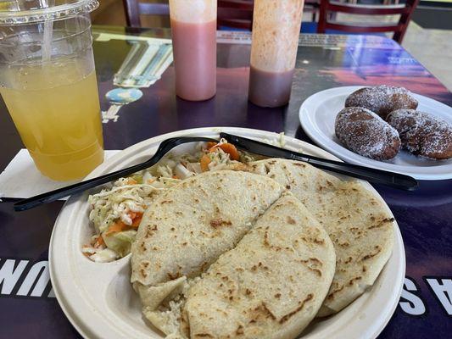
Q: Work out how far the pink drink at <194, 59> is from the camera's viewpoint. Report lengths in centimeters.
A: Roughly 58.8 cm.
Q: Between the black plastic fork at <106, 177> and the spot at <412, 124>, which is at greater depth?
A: The spot at <412, 124>.
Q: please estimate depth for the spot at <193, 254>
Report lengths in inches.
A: Roughly 14.7 in.
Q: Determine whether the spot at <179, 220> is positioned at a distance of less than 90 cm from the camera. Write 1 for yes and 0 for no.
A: 1
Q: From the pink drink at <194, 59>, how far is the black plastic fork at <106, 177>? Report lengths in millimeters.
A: Roughly 220 mm.
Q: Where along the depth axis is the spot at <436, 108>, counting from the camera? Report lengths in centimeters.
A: Roughly 58.8 cm.
